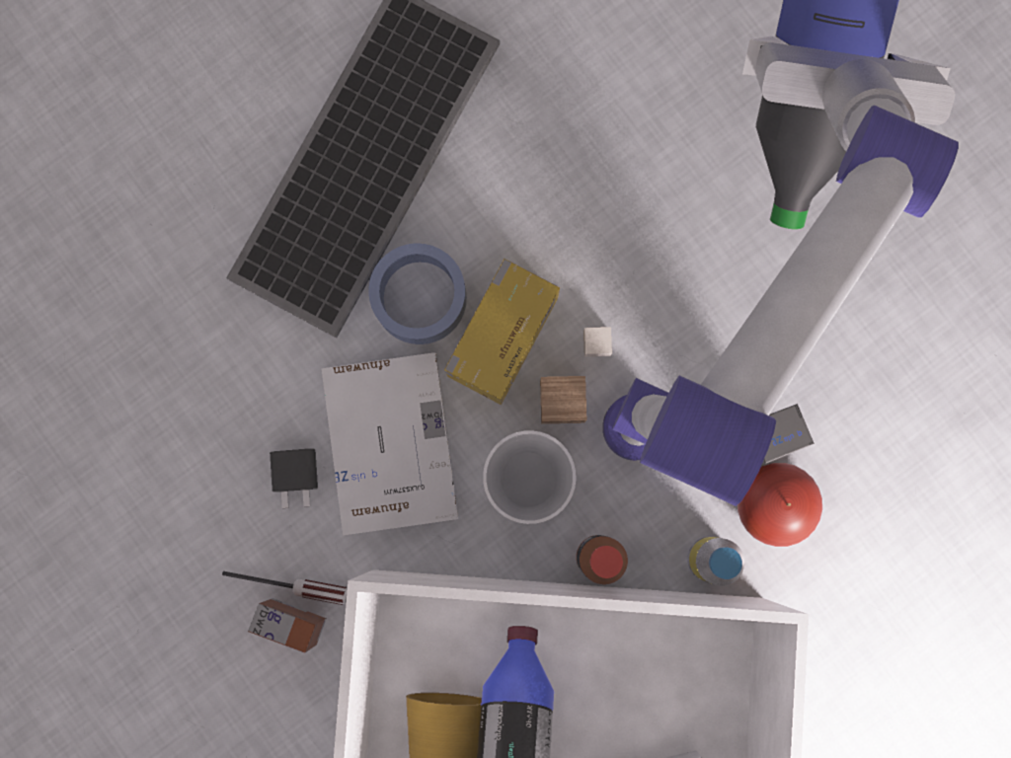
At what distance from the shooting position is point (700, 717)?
140.8 cm

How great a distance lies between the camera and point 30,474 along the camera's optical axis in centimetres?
143.8

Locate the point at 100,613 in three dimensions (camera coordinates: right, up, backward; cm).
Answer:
(-41.5, -24.0, -142.5)

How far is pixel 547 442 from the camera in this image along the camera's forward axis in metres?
1.347

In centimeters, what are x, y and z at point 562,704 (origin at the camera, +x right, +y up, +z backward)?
(5.8, -33.0, -141.0)

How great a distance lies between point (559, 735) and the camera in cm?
140.8

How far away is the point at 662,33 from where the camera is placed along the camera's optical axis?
147.9cm

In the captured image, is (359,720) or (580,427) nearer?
(359,720)

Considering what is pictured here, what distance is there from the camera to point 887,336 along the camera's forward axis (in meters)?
1.447

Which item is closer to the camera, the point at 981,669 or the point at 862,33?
the point at 862,33

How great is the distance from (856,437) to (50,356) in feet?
2.757

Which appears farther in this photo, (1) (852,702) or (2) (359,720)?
(1) (852,702)

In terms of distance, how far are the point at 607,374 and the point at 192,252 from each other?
454 mm

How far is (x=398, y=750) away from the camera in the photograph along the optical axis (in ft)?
4.616

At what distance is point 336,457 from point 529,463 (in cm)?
19.8

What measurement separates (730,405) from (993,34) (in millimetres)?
924

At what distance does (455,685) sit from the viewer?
141.3cm

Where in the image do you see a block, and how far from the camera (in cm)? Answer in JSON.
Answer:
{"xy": [597, 341], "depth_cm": 142.1}

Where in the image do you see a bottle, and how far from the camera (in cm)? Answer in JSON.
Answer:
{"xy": [601, 559], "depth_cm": 130.0}
